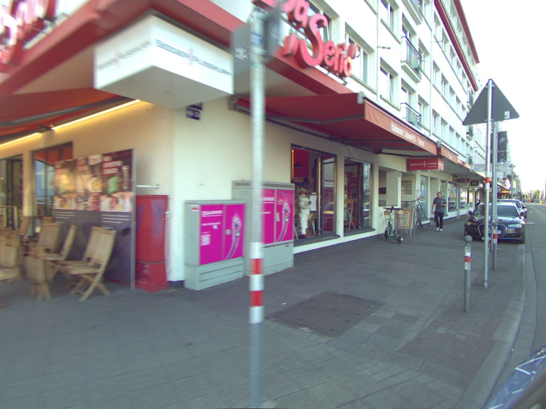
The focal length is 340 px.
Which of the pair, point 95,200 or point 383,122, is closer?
point 383,122

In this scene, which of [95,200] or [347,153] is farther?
[347,153]

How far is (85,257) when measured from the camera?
5619mm

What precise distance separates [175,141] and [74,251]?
3277mm

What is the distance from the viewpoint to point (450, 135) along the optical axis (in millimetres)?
27280

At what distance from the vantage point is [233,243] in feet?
19.2

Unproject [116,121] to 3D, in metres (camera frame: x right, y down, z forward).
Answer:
(-3.01, -1.53, 6.32)

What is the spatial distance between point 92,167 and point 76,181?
721 mm

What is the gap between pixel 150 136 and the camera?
5671 millimetres

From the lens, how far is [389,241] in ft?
38.5

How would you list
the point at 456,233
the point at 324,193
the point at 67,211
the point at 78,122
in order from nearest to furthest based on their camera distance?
the point at 67,211
the point at 78,122
the point at 324,193
the point at 456,233

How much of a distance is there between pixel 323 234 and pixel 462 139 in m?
25.6

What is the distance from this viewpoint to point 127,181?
534 centimetres

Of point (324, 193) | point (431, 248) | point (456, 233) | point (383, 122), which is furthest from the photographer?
point (456, 233)

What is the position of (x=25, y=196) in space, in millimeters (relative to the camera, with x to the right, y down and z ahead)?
(-7076, -216, 9297)

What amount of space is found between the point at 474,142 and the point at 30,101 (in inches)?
1576

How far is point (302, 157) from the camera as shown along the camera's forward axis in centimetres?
1485

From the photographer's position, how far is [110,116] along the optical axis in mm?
6480

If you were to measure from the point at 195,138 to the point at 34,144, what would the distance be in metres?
6.06

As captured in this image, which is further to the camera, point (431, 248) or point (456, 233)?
point (456, 233)

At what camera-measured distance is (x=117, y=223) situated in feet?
18.1

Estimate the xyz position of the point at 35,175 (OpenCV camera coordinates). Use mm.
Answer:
(-6755, -784, 9257)

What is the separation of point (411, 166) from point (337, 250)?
8.24 metres
